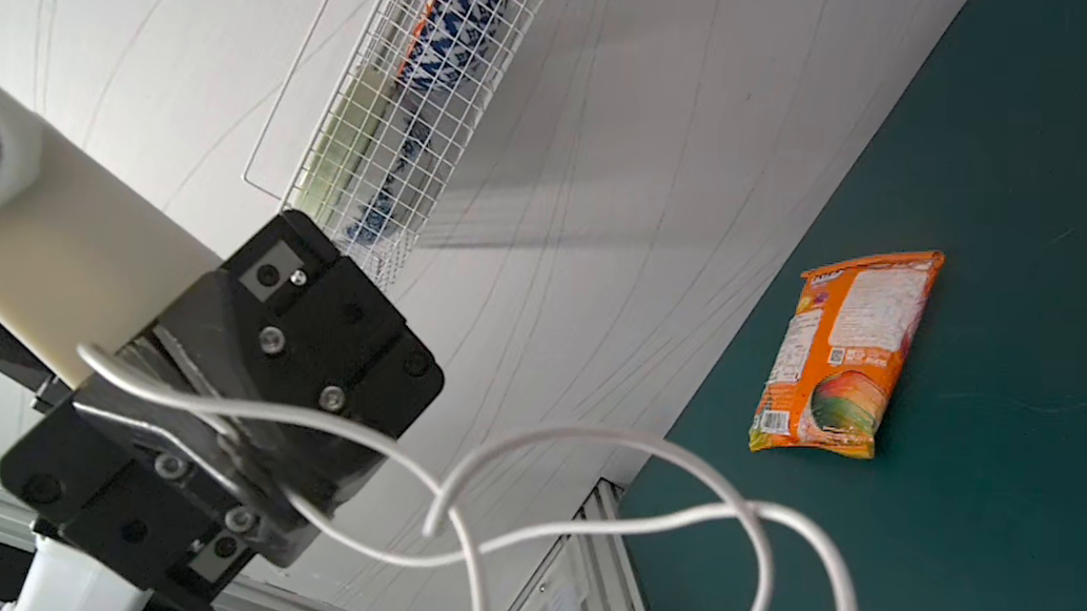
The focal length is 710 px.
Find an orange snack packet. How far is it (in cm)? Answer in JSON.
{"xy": [834, 378], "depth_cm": 51.8}
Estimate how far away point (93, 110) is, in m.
0.557
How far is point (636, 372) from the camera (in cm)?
75.4
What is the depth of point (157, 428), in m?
0.177
